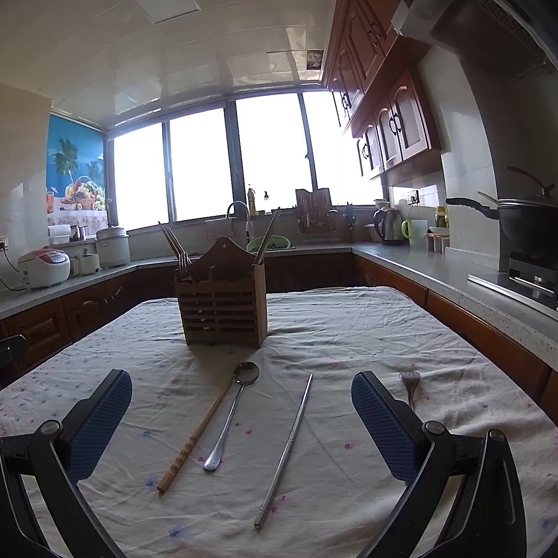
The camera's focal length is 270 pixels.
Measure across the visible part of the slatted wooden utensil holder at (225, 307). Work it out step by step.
Real span: about 19.1 cm
Edges: (219, 238), (222, 343)
Apparent span = sqrt((222 - 219)^2 + (343 - 238)^2) = 105 px
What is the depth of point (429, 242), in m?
1.033
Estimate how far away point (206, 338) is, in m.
0.464
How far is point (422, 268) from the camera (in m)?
0.676
